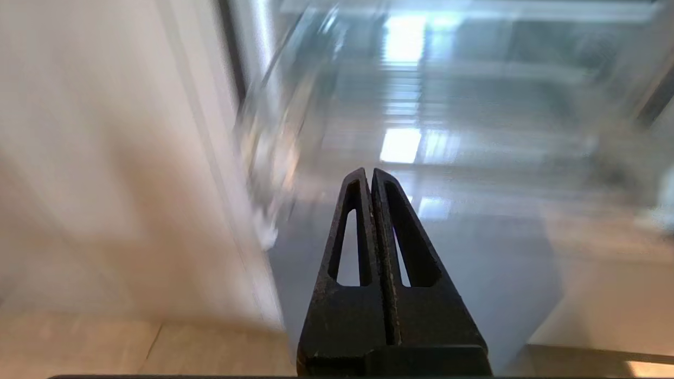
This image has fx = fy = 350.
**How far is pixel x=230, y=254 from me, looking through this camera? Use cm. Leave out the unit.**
86.6

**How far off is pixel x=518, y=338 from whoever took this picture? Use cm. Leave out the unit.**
82.3

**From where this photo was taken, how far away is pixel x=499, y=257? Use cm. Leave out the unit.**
63.9

